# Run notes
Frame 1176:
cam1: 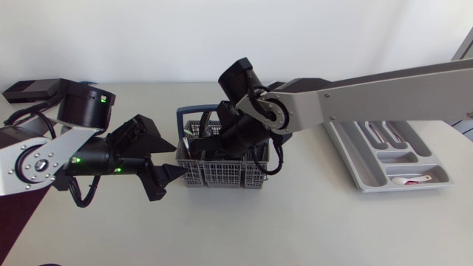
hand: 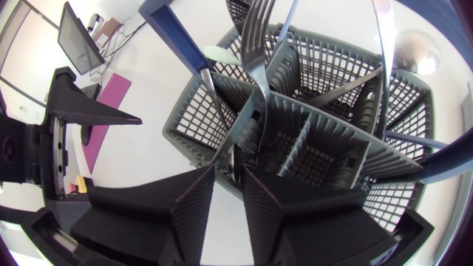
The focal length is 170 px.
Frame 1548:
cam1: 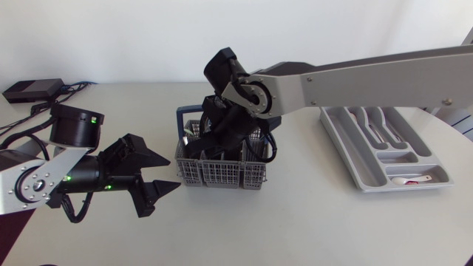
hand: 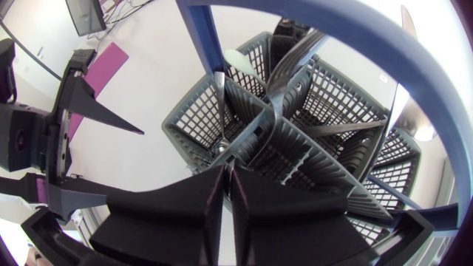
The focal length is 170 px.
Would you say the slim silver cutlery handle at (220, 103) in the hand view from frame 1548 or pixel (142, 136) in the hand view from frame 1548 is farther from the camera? pixel (142, 136) in the hand view from frame 1548
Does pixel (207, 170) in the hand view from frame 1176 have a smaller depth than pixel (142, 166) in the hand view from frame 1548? yes
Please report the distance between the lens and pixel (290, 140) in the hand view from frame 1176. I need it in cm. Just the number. 20.5
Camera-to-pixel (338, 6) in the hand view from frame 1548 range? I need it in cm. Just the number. 2.8
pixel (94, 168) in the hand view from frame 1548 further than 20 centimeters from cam yes
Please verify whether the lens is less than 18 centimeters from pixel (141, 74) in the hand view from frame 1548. no
